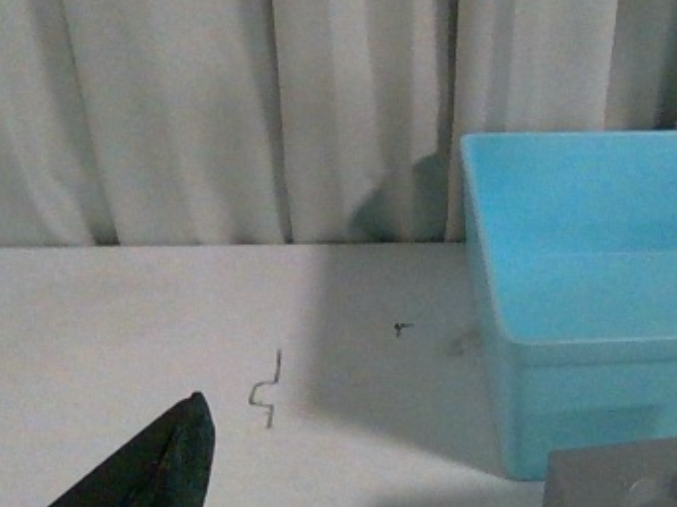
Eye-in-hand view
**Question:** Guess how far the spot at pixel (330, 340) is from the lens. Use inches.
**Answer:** 20.9 in

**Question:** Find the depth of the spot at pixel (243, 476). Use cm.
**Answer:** 43.5 cm

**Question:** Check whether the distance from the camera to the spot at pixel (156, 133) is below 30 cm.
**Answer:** No

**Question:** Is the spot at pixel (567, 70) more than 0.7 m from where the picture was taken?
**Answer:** No

